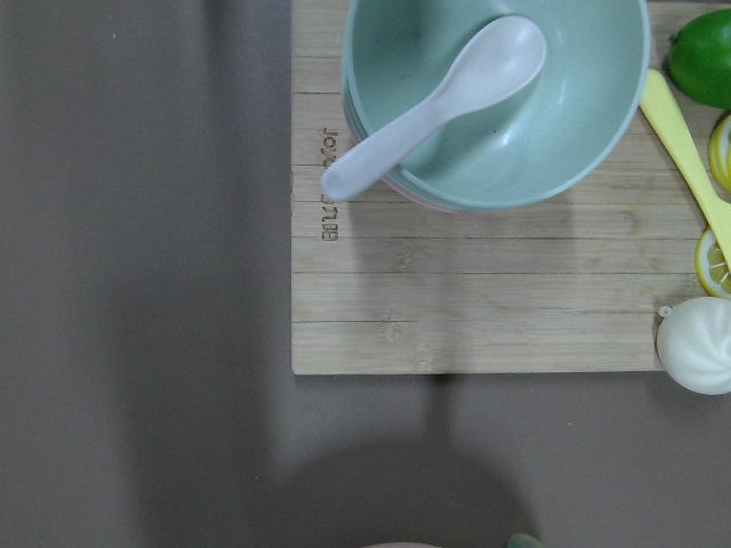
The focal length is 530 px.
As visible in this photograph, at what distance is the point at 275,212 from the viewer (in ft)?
1.11

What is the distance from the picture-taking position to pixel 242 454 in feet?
1.11

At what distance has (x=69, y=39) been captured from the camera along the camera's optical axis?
0.33 metres

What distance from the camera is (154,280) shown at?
33.6cm

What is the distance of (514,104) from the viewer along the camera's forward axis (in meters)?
0.28

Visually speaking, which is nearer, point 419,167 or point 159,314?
point 419,167

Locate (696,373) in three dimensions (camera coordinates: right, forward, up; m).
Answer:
(0.193, 0.308, -0.060)

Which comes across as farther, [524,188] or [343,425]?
[343,425]

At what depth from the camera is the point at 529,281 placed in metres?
0.33

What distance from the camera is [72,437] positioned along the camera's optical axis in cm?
33.4

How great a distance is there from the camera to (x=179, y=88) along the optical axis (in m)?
0.34

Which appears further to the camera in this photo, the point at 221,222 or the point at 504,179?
the point at 221,222

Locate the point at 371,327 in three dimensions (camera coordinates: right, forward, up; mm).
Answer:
(3, 330, -34)

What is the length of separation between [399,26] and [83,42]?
0.21 m

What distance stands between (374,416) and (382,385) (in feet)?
0.07

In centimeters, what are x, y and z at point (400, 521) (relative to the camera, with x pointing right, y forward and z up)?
(2.2, 34.2, -16.2)

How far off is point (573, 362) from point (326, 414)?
162 millimetres

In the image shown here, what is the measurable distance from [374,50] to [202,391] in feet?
0.75

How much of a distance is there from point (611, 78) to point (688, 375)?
181mm

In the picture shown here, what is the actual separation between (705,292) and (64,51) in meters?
0.44

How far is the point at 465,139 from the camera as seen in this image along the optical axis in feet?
0.91
